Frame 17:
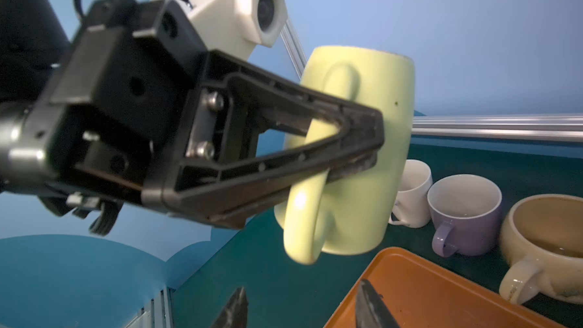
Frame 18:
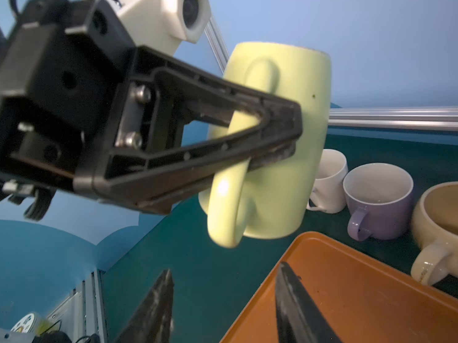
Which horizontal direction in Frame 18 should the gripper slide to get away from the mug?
Left.

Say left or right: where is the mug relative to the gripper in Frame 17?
Right.

